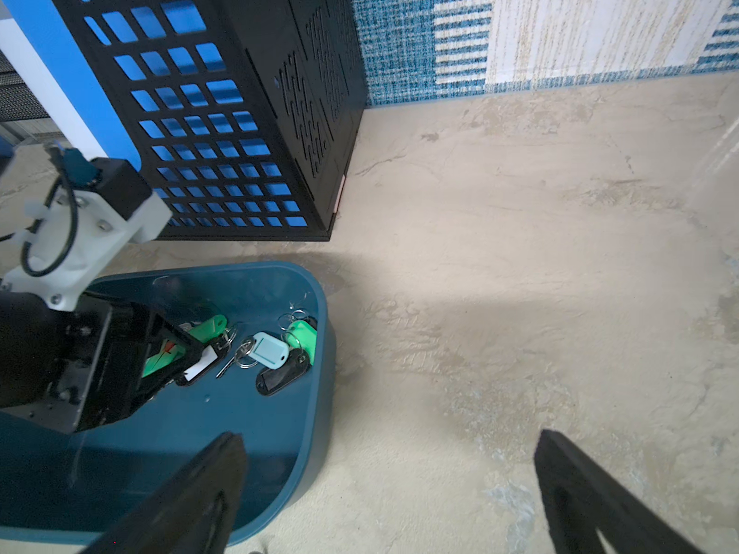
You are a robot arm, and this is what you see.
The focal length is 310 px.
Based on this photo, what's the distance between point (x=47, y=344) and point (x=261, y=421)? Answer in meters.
Just about 0.141 m.
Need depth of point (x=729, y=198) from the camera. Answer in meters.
Around 0.267 m.
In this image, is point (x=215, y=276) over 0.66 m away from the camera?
no
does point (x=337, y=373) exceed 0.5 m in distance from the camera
no
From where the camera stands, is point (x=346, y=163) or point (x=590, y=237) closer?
Point (x=590, y=237) is the nearer one.
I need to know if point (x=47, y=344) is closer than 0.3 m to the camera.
yes
